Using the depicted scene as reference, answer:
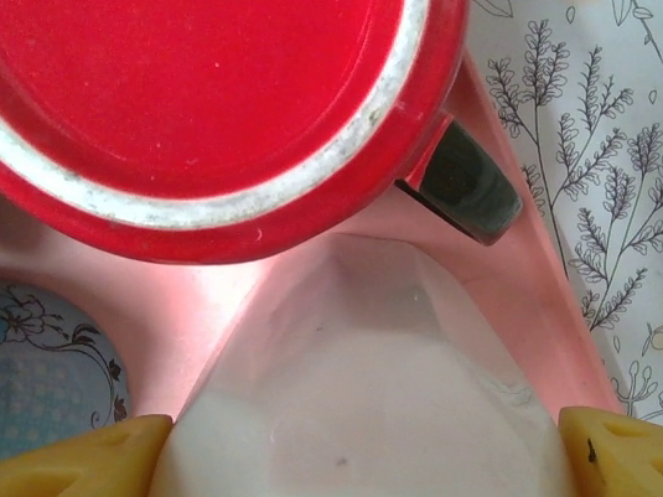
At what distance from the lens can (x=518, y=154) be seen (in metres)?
0.153

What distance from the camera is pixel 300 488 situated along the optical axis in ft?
0.192

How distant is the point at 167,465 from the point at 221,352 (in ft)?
0.236

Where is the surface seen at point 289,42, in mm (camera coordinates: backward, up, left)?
(-65, 28, 6)

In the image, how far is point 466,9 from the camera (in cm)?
6.5

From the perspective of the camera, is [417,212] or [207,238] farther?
[417,212]

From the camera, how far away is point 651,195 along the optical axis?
0.506ft

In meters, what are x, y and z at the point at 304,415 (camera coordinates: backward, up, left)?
(-0.068, -0.023, 0.004)

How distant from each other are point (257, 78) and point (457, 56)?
0.092 ft

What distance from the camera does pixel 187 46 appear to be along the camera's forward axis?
0.066 metres

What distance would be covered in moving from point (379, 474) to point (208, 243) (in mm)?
39

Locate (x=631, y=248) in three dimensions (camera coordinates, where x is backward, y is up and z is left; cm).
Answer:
(-15.8, 0.0, -10.2)

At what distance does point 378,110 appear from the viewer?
0.065 meters

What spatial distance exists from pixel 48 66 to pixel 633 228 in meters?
0.167

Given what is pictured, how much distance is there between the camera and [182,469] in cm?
7.0

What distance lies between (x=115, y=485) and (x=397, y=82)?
71mm

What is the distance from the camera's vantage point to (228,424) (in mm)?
70

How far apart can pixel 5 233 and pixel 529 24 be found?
0.176 metres

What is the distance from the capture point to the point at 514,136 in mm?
151

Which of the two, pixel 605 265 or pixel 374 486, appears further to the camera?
pixel 605 265

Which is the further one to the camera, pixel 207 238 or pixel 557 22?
pixel 557 22
